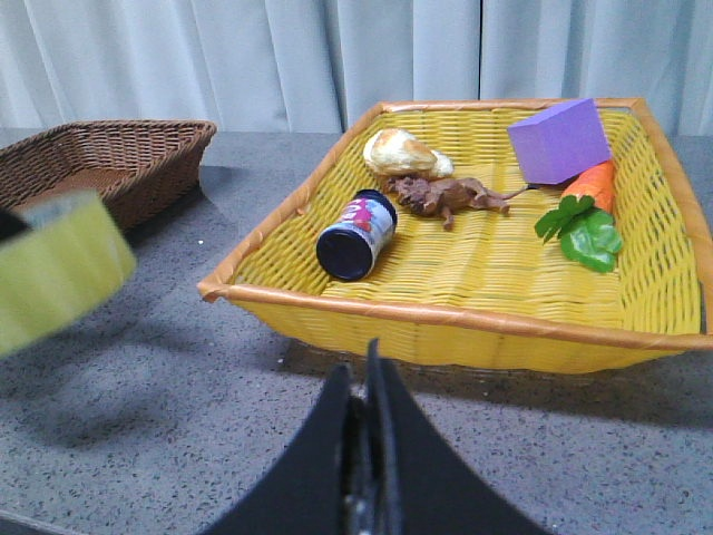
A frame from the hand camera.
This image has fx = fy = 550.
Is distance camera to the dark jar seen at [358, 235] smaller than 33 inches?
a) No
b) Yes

b

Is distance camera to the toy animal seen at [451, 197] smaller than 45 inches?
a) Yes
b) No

a

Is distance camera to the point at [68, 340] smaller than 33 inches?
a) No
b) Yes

b

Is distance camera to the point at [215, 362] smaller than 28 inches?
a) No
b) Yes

b

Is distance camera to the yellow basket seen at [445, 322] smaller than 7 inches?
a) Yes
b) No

b

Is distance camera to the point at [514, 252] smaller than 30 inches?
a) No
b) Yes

b

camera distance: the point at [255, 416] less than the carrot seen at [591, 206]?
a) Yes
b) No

a

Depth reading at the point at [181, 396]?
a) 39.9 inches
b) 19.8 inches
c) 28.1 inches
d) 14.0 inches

d

